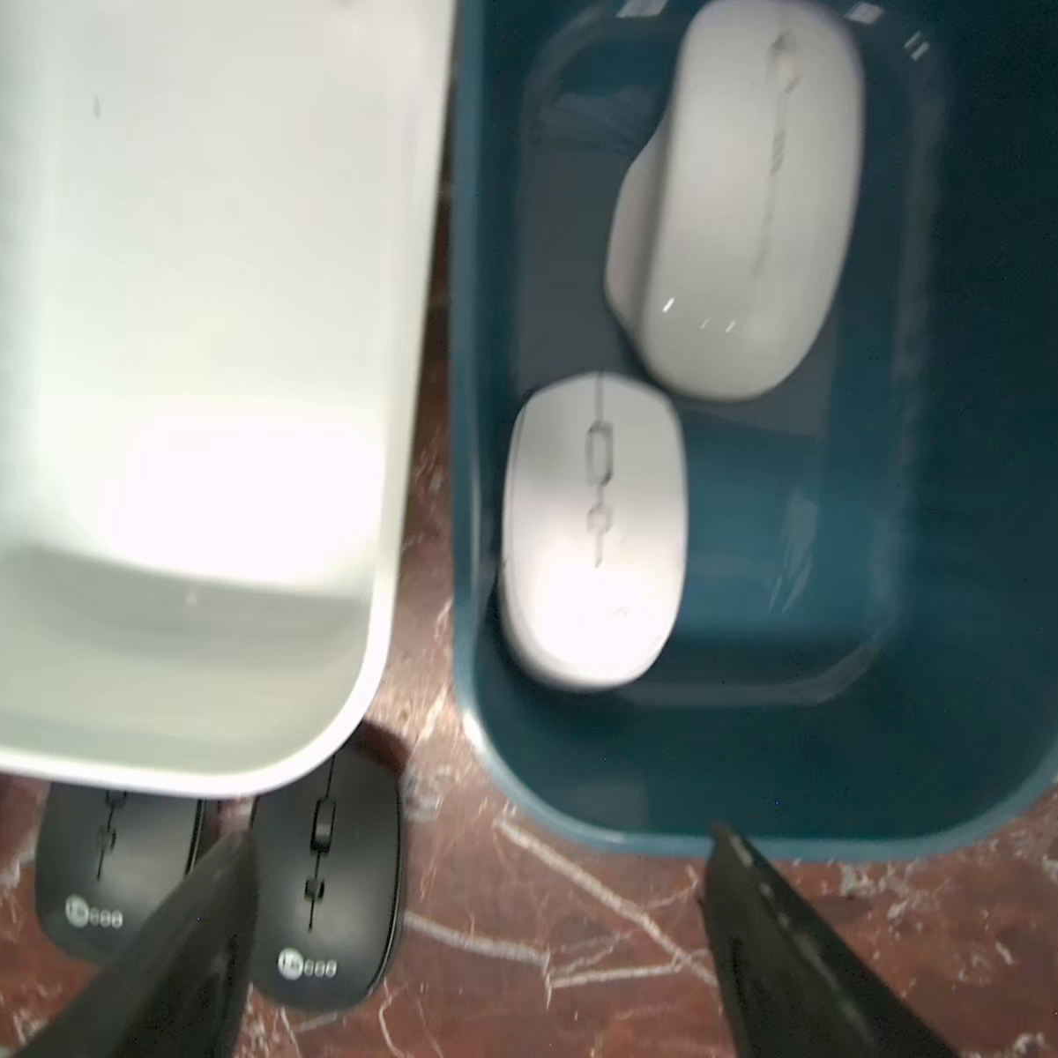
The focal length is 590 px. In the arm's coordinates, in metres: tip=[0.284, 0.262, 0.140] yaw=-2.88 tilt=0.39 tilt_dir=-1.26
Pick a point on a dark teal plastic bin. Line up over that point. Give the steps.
Dark teal plastic bin: pixel (975, 641)
Where the gripper would land: (490, 705)
Gap right in the picture ≈ 0.146 m
Gap up in the picture ≈ 0.012 m
Picture right, in the arm's axes = (cos(yaw), sin(yaw)) = (cos(-2.88), sin(-2.88)) = (-0.966, -0.259)
Picture up, in the arm's axes = (-sin(yaw), cos(yaw)) = (0.259, -0.966)
Move = gap right × picture right + gap up × picture up = 0.146 × (-0.966, -0.259) + 0.012 × (0.259, -0.966) = (-0.138, -0.049) m
New position = tip + move = (0.284, 0.262) + (-0.138, -0.049) = (0.146, 0.213) m
Length of the move = √((-0.138)² + (-0.049)²) = 0.146 m
Lined up to begin with (within 0.02 m)? 0.146 ≥ 0.02, so no
